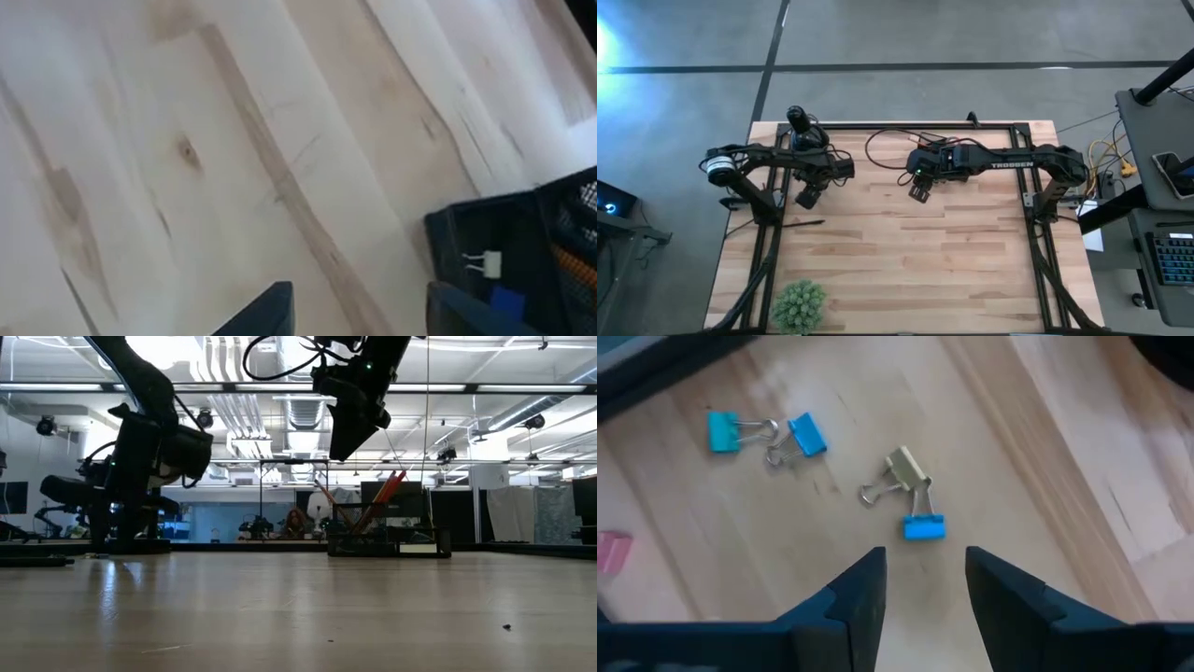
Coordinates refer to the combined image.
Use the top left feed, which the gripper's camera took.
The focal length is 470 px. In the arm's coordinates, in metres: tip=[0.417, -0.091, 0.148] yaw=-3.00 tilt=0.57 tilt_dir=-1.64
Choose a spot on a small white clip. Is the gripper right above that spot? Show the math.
Small white clip: pixel (485, 264)
Where the gripper would land: (309, 310)
Offset right in the image ≈ 0.102 m
Offset up in the image ≈ 0.027 m
Image right, in the arm's axes = (cos(yaw), sin(yaw)) = (cos(-3.00), sin(-3.00)) = (-0.990, -0.141)
Image up, in the arm's axes = (-sin(yaw), cos(yaw)) = (0.141, -0.990)
Move = offset right × image right + offset up × image up = 0.102 × (-0.990, -0.141) + 0.027 × (0.141, -0.990) = (-0.097, -0.041) m
New position = tip + move = (0.417, -0.091) + (-0.097, -0.041) = (0.320, -0.132) m
Length of the move = √((-0.097)² + (-0.041)²) = 0.105 m
Lined up (within 0.02 m)? 0.105 ≥ 0.02, so no
